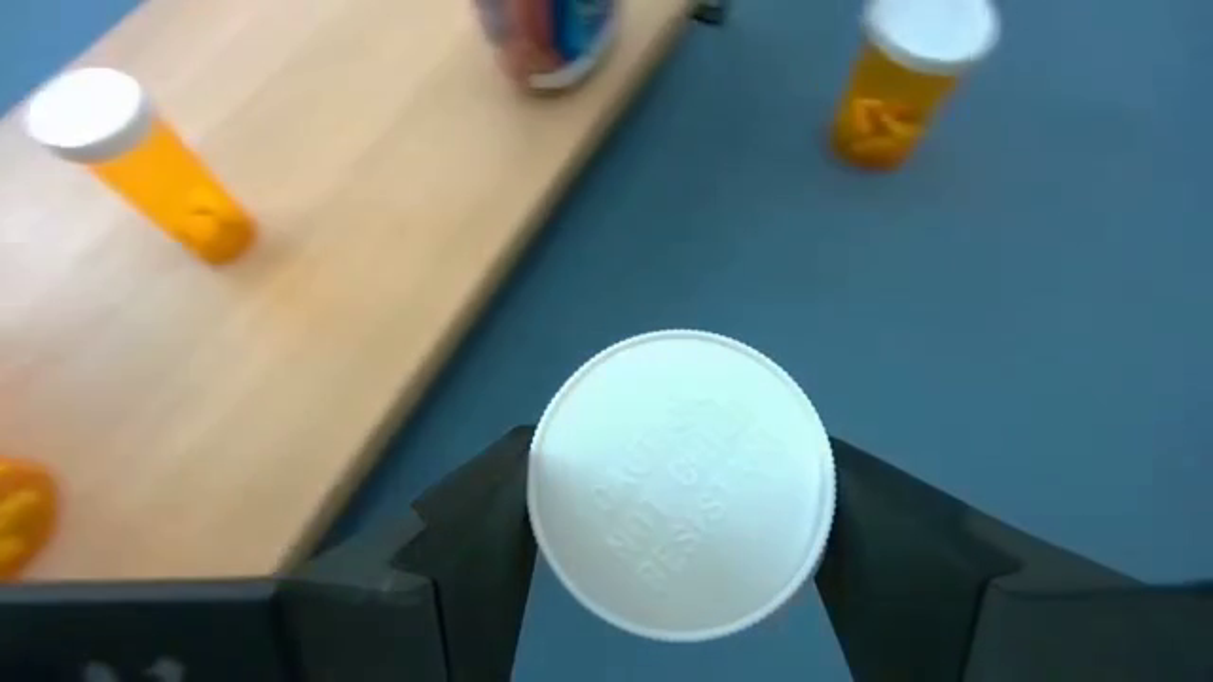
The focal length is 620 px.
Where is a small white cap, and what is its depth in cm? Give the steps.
Location: (679, 480)
Edges: (572, 376), (792, 596)
Span in the image = √((792 − 572)² + (596 − 376)²) = 311 px
True span ≈ 4.2 cm
Distance = focal length × true span / span in the image = 620 × 4.2 / 311 = 8.4 cm
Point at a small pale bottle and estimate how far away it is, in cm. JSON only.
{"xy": [95, 122], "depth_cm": 16.3}
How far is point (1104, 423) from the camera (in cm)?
27.3
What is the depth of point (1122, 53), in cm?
38.0
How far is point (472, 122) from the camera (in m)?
0.245
